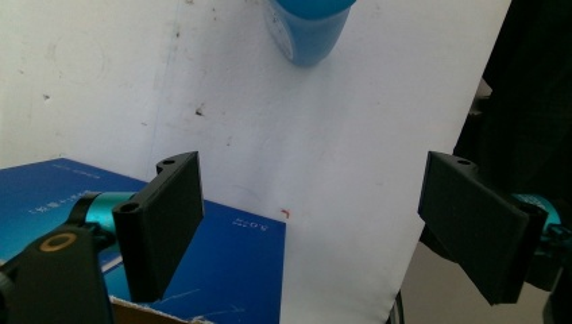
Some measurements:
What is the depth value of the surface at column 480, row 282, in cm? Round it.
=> About 8 centimetres from the camera.
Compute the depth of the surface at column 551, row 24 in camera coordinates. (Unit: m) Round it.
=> About 0.31 metres.
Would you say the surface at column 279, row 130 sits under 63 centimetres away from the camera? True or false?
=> True.
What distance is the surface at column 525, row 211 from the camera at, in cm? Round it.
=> Depth: 7 centimetres.
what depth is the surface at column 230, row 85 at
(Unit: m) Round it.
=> 0.29 metres or so.
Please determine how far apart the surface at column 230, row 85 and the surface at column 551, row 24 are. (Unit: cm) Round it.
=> roughly 34 centimetres
